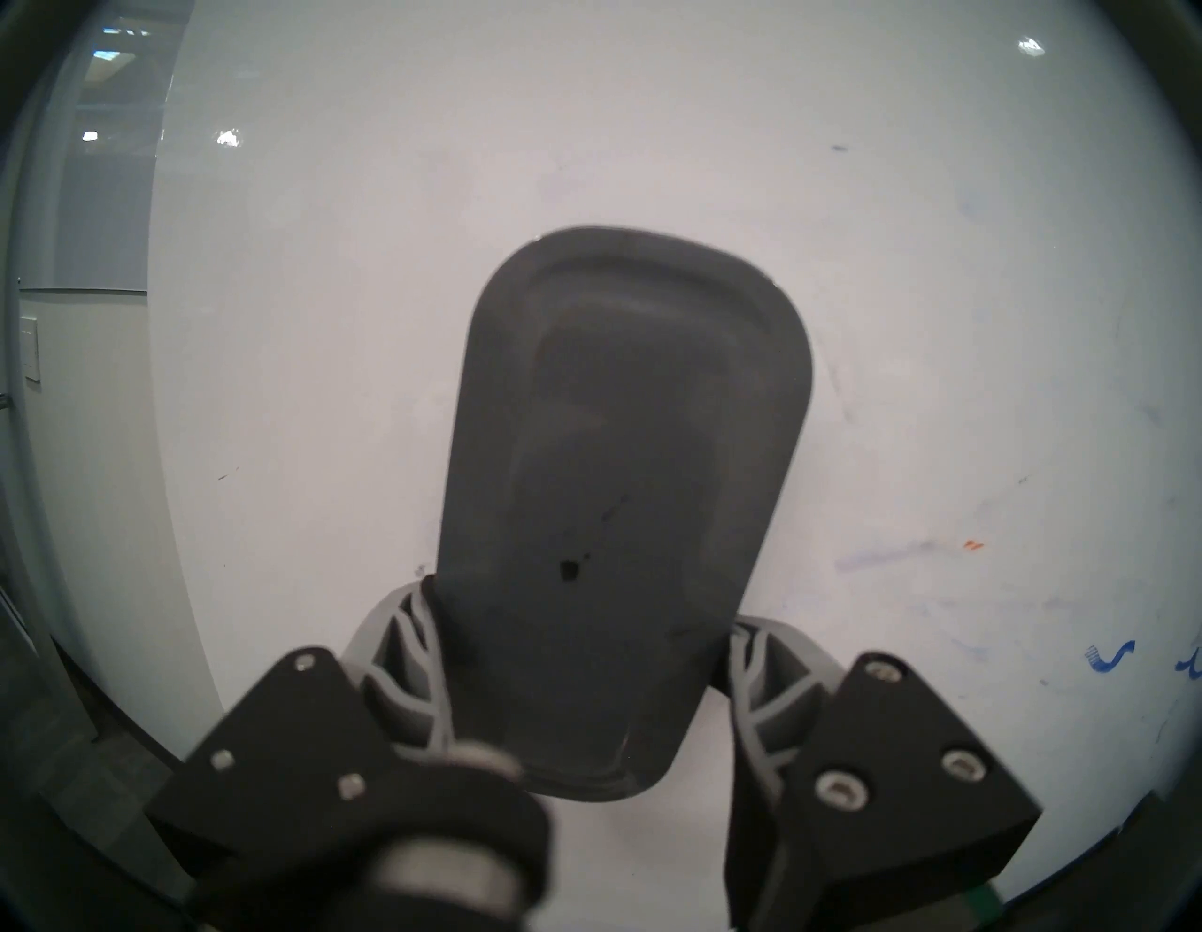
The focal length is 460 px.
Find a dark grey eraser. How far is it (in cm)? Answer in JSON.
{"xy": [625, 494], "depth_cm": 8.6}
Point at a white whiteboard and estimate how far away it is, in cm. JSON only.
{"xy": [911, 260], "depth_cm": 7.9}
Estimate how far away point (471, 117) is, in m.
0.09
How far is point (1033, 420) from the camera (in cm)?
8.1
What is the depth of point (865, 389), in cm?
8.7
